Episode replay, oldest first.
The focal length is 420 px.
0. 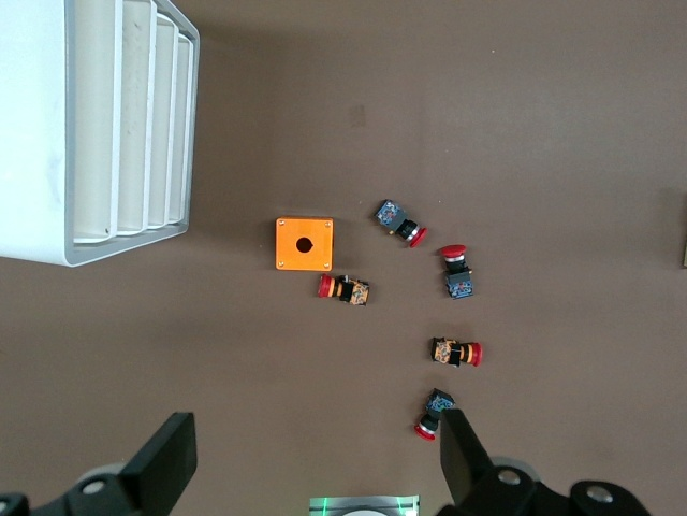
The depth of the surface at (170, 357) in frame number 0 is 671 mm.
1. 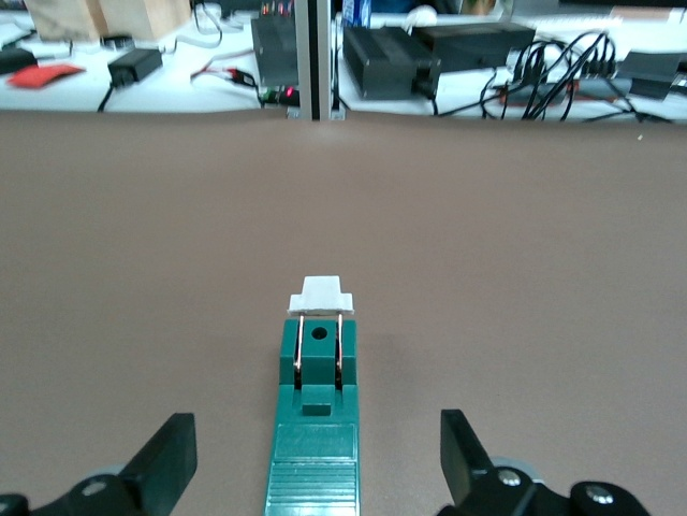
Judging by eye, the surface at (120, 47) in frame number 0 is 394 mm from the camera.
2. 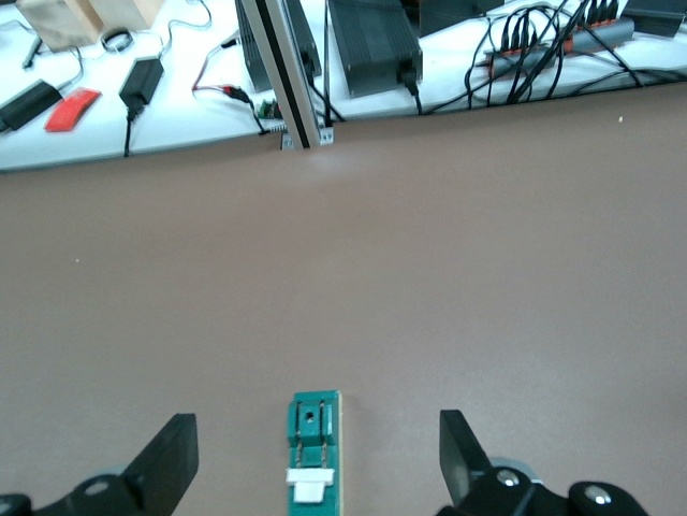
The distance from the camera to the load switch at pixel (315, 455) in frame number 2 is 362 mm.
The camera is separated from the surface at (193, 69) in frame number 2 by 778 mm.
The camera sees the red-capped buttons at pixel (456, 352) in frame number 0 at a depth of 651 mm.
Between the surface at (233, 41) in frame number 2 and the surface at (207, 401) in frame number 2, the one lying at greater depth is the surface at (233, 41) in frame number 2.
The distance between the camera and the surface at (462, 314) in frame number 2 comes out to 444 mm.
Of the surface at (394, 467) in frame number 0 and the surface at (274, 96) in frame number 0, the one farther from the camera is the surface at (394, 467) in frame number 0.
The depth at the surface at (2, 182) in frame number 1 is 432 mm.
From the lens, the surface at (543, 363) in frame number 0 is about 685 mm away.
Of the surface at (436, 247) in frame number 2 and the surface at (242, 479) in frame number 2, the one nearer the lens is the surface at (242, 479) in frame number 2.
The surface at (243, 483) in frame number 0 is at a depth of 717 mm.
